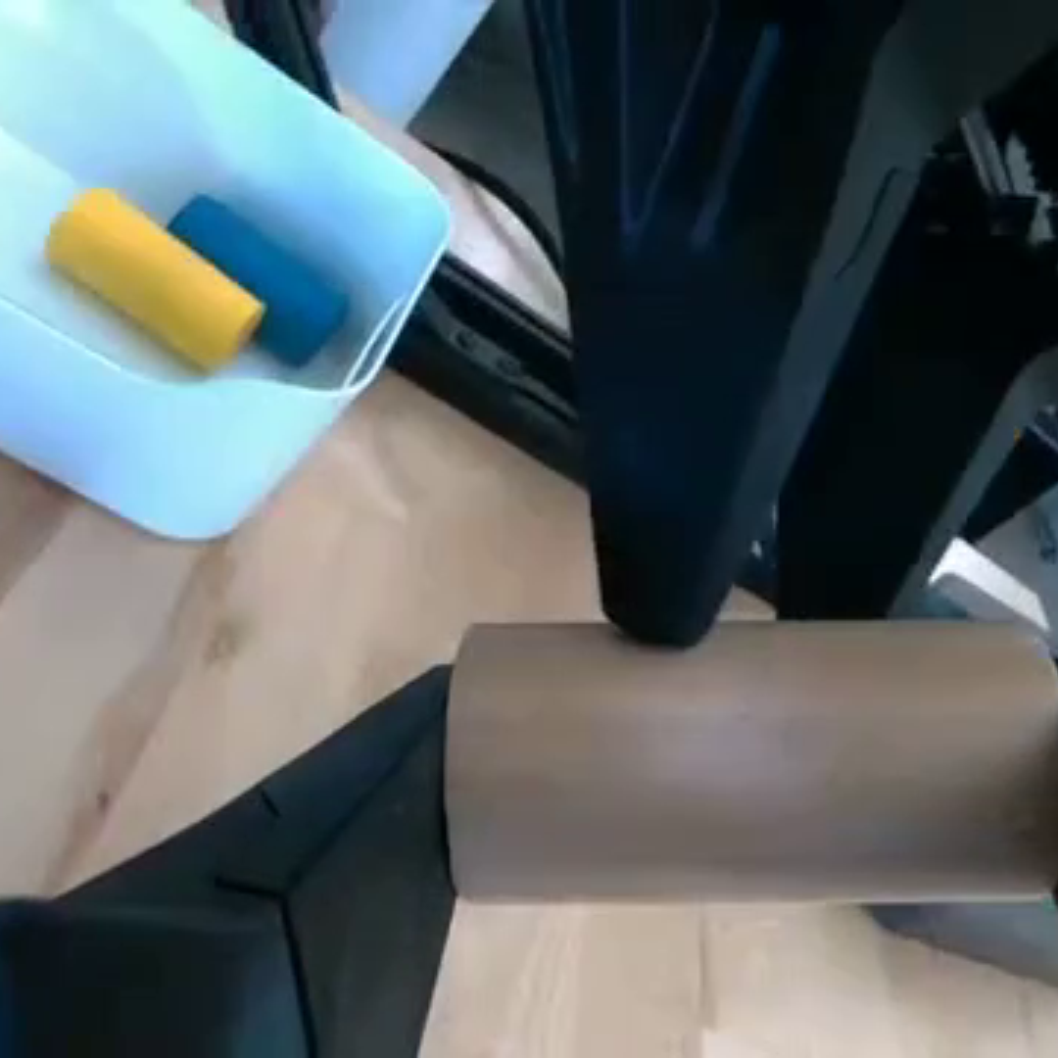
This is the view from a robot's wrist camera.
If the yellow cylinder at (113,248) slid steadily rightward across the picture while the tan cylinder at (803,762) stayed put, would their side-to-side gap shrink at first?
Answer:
yes
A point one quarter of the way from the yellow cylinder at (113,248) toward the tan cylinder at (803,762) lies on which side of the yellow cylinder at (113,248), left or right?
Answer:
right
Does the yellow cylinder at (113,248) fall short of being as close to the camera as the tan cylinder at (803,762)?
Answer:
yes
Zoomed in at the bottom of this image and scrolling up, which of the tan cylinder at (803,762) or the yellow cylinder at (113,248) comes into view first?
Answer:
the tan cylinder
